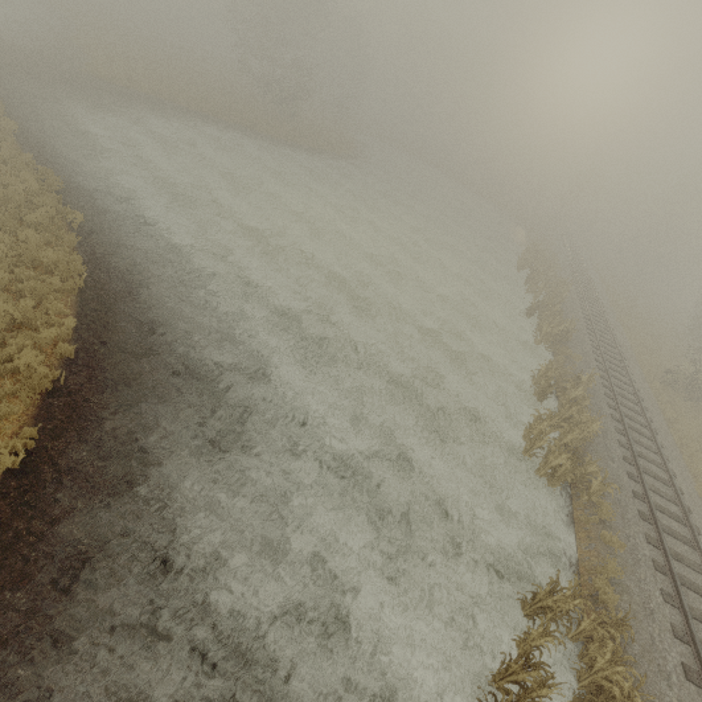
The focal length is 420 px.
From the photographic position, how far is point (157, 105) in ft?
104

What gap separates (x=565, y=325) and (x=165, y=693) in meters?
25.4

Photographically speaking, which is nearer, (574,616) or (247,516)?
(247,516)

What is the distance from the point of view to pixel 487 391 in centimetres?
1784

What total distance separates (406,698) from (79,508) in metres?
7.13

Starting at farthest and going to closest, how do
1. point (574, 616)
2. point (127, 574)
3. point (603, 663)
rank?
point (574, 616) → point (603, 663) → point (127, 574)

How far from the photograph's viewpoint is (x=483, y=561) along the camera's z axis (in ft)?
35.3

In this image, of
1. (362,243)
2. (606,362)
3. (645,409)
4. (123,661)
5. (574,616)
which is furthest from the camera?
(362,243)

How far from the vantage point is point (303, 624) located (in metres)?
7.94

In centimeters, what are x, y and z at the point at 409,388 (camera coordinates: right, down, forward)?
(221, 142, 1578)

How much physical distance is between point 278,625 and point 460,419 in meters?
9.78

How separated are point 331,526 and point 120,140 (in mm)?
23846

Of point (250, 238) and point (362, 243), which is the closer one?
point (250, 238)

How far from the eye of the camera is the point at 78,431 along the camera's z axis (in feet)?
30.4

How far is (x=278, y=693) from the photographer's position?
6.94m

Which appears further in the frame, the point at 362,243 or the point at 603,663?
the point at 362,243

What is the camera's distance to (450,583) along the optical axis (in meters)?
9.86

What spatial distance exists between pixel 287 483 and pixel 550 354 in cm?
1867
